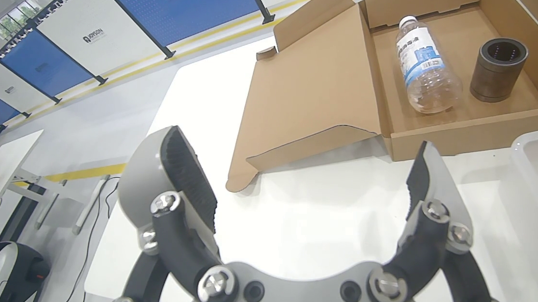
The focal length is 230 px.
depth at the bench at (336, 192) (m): 0.32
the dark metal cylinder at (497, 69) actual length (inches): 3
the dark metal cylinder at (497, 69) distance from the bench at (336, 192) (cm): 25
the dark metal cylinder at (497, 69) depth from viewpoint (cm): 26
